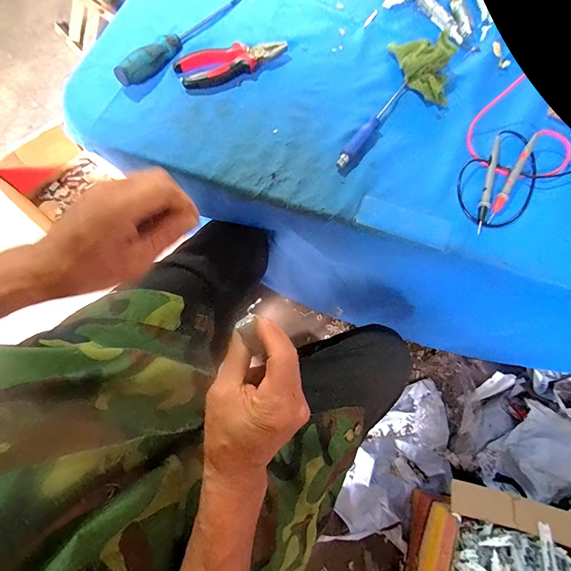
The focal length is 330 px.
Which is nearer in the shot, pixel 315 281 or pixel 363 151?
pixel 363 151

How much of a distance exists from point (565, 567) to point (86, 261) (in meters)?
1.011

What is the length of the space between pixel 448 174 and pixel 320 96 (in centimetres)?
21.2

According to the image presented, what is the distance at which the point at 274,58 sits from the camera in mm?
481

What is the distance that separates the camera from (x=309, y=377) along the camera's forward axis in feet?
1.629

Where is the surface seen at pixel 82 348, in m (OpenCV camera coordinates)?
(-0.244, 0.076, 0.398)

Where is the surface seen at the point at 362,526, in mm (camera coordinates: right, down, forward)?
(186, 580, 795)

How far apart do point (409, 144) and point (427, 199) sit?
8.7 centimetres

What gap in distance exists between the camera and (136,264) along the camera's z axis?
264 millimetres

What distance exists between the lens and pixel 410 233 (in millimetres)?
410

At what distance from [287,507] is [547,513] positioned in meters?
0.659

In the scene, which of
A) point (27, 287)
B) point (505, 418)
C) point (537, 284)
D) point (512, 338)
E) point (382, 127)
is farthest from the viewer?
point (505, 418)

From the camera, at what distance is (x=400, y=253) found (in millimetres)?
454

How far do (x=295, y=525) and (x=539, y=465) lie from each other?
2.345 ft

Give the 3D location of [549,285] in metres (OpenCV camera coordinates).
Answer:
(0.328, 0.000, 0.409)

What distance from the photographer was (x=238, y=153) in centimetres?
43.3

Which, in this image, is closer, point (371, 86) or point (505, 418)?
point (371, 86)

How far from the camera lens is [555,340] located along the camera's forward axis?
1.796 feet

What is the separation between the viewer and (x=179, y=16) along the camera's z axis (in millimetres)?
508

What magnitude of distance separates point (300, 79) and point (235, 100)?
0.104 metres

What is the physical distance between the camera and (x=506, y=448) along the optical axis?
2.693 feet

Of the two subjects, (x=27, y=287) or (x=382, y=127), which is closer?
(x=27, y=287)

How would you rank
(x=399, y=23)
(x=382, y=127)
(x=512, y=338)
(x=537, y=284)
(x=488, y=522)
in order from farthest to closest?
(x=488, y=522), (x=512, y=338), (x=399, y=23), (x=382, y=127), (x=537, y=284)
